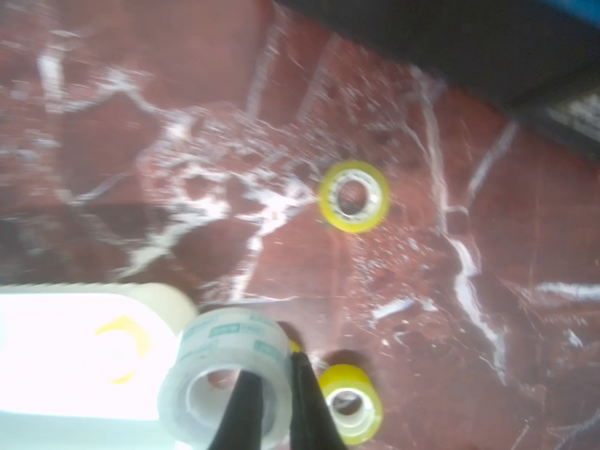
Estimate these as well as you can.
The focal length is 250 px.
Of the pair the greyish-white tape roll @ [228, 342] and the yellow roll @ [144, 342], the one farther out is the yellow roll.
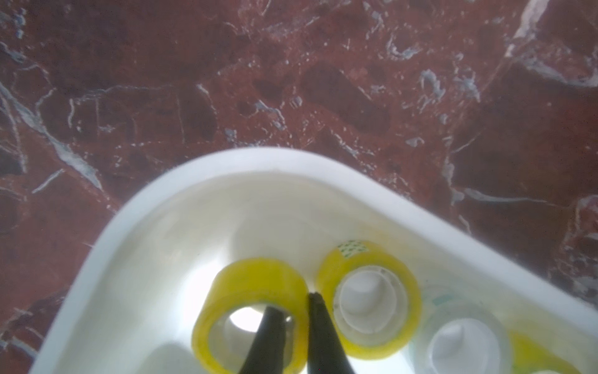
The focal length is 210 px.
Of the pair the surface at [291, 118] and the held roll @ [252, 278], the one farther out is the surface at [291, 118].
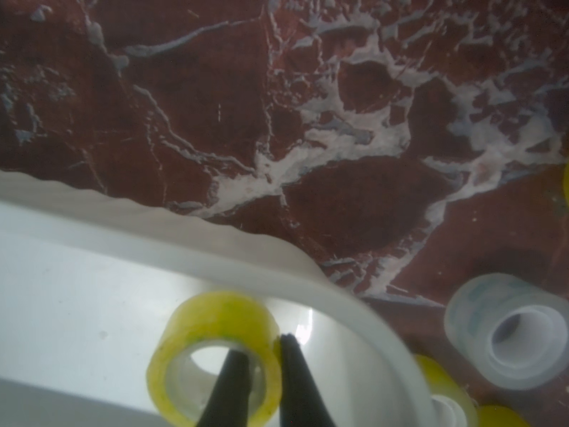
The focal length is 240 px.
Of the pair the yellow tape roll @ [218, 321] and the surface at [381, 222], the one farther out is the surface at [381, 222].
